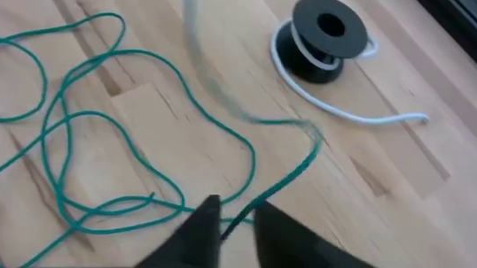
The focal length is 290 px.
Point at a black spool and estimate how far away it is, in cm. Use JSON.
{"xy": [329, 25], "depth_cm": 24.3}
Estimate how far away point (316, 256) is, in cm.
6.3
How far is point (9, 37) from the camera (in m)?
0.212
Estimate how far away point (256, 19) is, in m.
0.268
